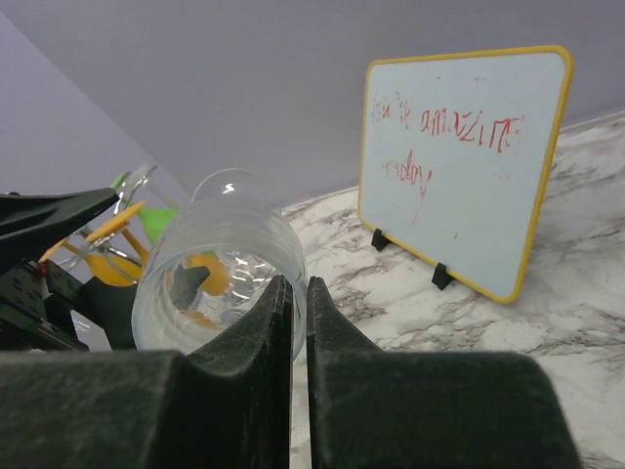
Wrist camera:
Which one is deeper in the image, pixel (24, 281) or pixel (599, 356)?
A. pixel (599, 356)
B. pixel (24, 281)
A

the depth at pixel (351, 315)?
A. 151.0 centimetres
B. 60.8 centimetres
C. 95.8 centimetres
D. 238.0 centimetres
B

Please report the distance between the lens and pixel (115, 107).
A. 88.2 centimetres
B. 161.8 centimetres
A

